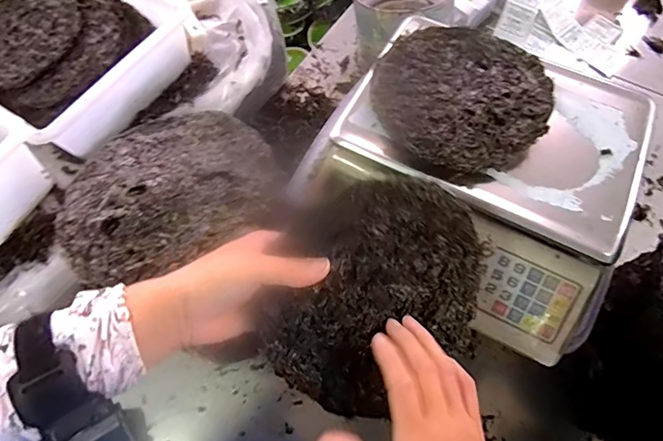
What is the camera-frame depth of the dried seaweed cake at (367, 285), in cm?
37.1
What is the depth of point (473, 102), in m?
0.517
